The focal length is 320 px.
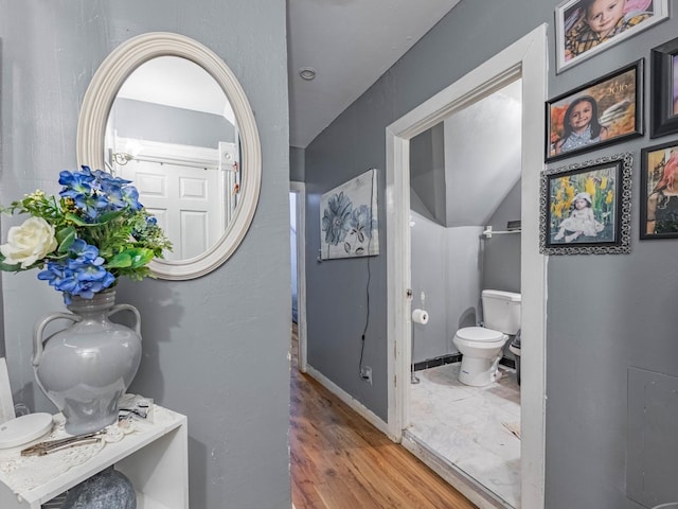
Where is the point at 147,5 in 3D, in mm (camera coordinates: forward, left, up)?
(987, 595, 773)

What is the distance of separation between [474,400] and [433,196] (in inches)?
72.7

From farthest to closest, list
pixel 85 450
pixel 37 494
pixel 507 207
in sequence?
pixel 507 207
pixel 85 450
pixel 37 494

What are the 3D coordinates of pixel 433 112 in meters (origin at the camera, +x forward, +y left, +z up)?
(1.73, -0.52, 0.77)

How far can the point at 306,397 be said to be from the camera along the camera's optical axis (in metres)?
2.85

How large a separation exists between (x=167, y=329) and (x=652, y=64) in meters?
1.67

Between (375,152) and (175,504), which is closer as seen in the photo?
(175,504)

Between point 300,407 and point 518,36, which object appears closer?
point 518,36

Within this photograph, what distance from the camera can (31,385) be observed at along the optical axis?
86 cm

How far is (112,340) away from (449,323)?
10.7 feet

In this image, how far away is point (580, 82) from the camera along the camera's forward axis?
1095mm

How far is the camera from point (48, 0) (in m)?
0.87

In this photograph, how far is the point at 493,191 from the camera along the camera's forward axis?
10.4ft

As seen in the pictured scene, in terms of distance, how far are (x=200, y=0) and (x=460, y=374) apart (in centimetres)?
320

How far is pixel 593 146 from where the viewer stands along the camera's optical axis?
1054 mm

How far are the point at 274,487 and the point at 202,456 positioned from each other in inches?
12.3

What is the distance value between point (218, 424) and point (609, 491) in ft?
4.32

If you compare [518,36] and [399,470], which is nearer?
[518,36]

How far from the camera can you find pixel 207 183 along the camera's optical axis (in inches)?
42.3

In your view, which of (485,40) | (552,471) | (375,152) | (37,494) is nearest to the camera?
(37,494)

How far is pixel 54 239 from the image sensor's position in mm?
616

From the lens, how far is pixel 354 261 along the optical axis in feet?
8.48

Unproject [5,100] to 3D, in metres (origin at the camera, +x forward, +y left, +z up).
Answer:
(0.82, 0.86, 0.40)
